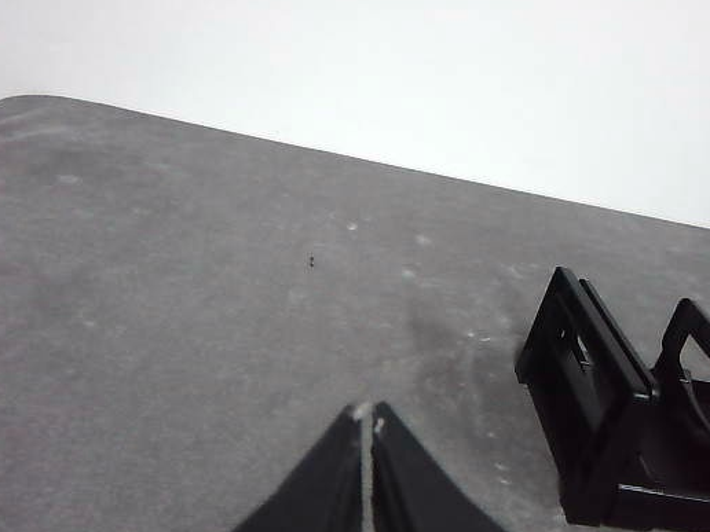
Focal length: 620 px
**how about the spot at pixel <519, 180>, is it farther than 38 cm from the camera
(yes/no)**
yes

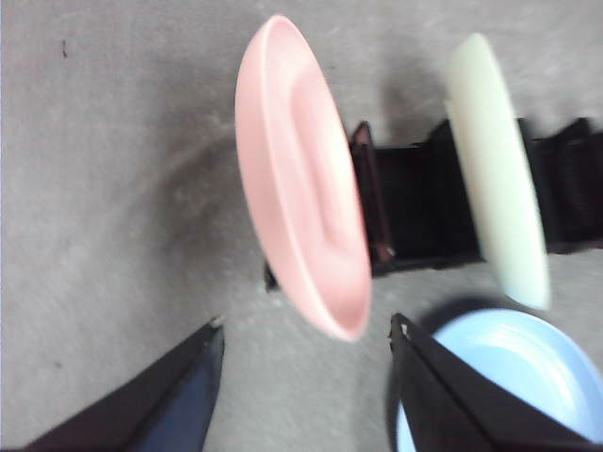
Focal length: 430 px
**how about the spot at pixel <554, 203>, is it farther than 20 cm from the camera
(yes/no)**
yes

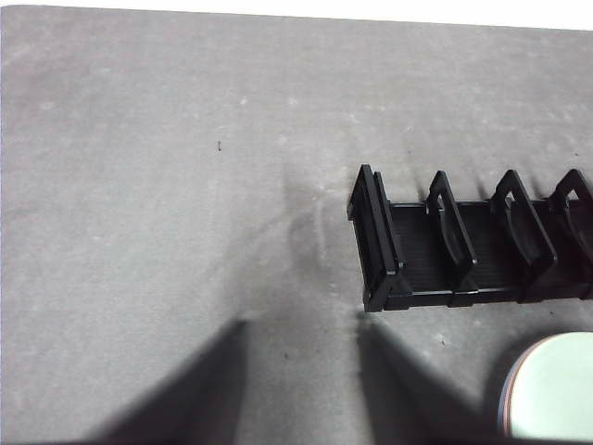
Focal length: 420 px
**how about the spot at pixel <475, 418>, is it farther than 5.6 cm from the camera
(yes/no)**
yes

